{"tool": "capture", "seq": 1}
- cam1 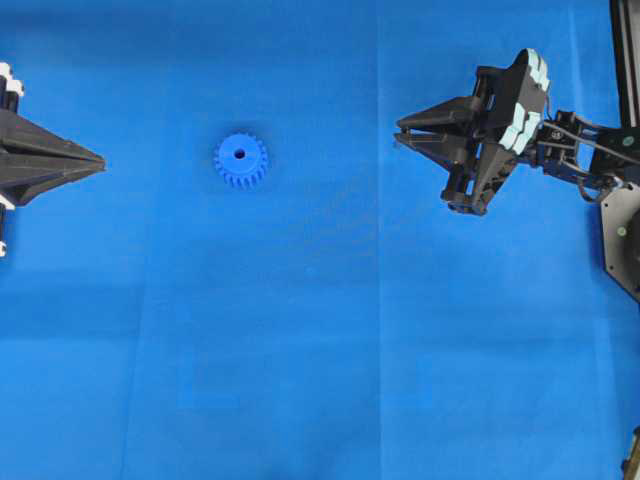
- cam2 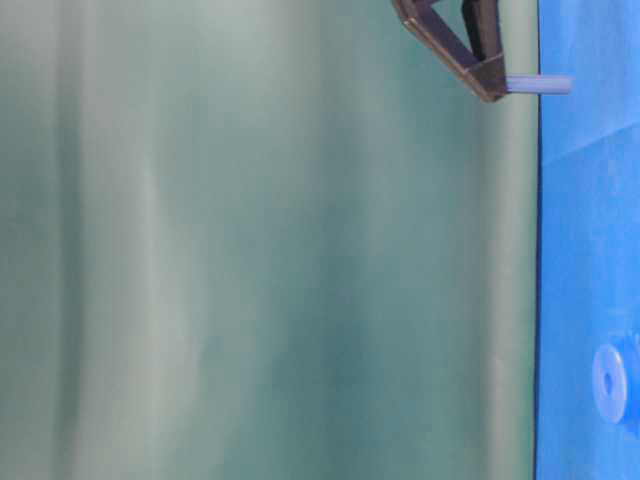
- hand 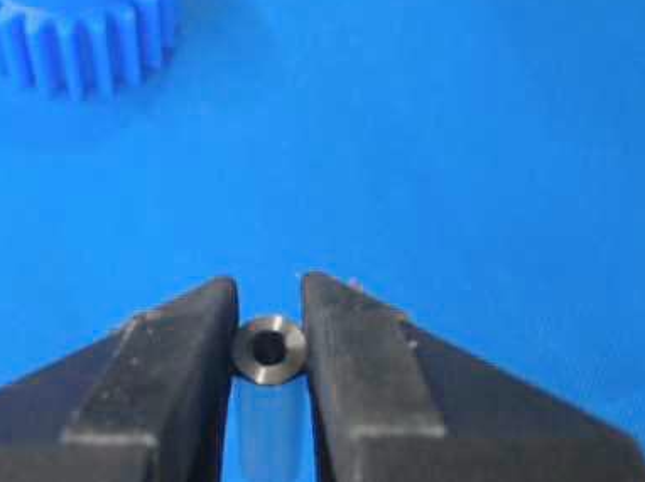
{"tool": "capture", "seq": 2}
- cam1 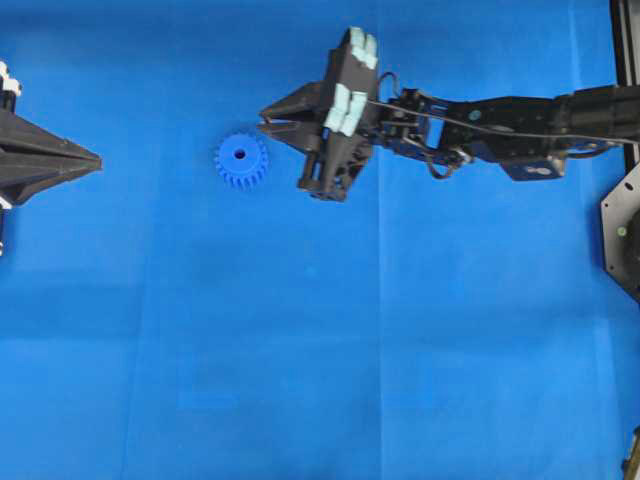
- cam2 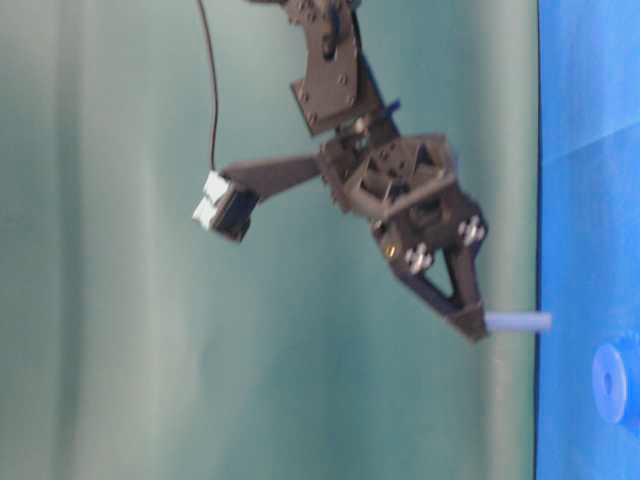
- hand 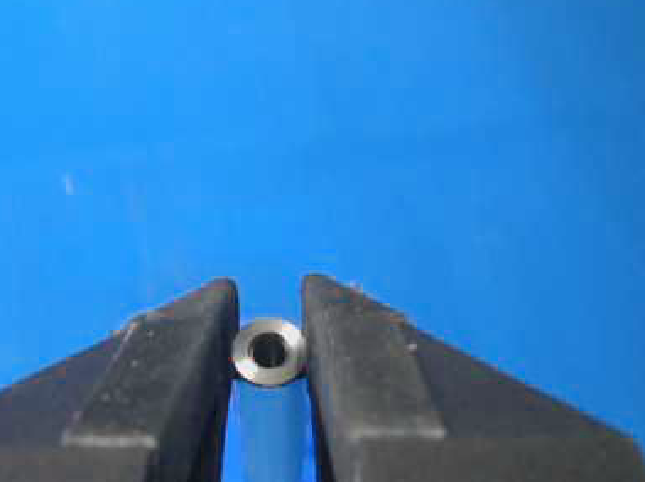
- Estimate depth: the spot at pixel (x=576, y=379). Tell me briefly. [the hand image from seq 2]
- Looks like 29.2 cm.
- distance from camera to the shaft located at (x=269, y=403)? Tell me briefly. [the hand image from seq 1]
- Looks like 15.7 cm.
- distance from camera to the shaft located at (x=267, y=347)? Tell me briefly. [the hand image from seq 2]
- I'd say 15.6 cm.
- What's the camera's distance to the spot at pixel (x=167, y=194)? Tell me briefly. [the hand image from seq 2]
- About 32.0 cm from the camera.
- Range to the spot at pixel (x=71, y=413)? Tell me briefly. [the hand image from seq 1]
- 9.3 cm, roughly.
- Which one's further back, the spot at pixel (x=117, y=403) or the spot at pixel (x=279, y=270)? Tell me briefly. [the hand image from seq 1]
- The spot at pixel (x=279, y=270) is further away.
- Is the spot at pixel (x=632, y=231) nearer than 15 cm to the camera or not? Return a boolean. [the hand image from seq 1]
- false
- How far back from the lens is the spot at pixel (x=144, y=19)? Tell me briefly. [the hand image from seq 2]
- It's roughly 36.2 cm from the lens.
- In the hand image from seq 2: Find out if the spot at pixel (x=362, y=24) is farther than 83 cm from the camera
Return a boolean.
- false
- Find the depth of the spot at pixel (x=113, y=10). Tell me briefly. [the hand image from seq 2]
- Roughly 36.3 cm from the viewpoint.
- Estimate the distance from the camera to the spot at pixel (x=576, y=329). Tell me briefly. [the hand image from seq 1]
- Around 29.0 cm.
